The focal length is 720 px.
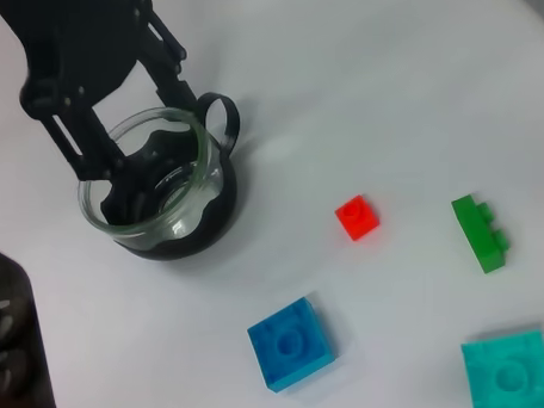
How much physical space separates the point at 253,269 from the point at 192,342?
4.7 centimetres

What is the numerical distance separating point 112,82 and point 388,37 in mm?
161

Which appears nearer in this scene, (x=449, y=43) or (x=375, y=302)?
(x=375, y=302)

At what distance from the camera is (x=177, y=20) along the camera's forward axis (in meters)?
0.496

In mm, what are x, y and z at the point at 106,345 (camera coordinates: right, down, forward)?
(-87, 74, 388)

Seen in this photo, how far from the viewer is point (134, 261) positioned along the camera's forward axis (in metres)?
0.408

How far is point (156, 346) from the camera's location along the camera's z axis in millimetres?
373

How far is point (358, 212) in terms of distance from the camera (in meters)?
0.344

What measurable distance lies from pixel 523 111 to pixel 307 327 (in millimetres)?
146

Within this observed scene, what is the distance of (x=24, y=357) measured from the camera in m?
1.376

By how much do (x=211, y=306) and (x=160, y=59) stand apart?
128 millimetres

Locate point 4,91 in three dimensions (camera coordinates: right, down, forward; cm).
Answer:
(-19.8, -8.4, 54.6)

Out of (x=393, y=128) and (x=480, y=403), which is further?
(x=393, y=128)

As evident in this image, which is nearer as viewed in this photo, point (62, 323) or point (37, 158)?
point (62, 323)

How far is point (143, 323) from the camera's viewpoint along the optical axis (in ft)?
1.259

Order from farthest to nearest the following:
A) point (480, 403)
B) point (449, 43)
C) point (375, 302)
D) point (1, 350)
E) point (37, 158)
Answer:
point (1, 350), point (37, 158), point (449, 43), point (375, 302), point (480, 403)

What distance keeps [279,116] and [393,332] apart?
15.0 cm

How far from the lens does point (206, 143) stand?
0.355 meters

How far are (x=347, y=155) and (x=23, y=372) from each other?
114.7cm

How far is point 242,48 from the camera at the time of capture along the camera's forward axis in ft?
1.489

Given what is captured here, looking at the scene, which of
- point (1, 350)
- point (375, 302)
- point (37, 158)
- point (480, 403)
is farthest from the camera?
point (1, 350)

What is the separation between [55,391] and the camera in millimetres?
389

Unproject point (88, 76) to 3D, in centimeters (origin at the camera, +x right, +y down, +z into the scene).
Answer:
(-8.0, -5.6, 31.9)
